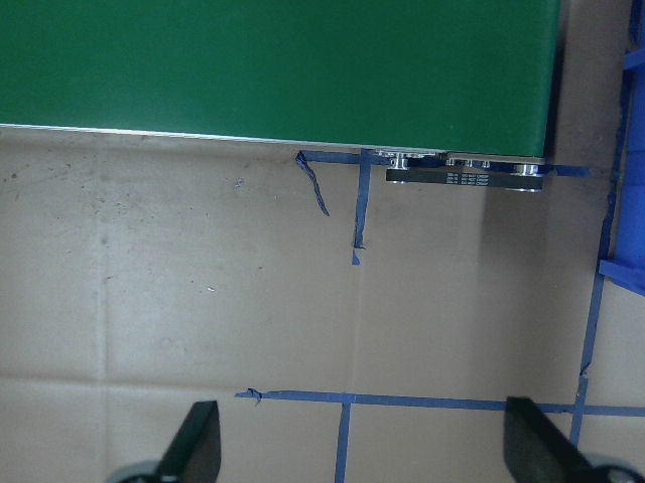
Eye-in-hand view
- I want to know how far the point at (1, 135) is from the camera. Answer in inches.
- 17.2 inches
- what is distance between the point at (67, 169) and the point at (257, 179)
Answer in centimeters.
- 18.0 centimeters
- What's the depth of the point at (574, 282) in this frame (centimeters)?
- 46.1 centimeters
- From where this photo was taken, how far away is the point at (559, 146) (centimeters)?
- 44.1 centimeters
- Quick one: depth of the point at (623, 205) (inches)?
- 17.5 inches
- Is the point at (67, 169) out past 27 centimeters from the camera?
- yes
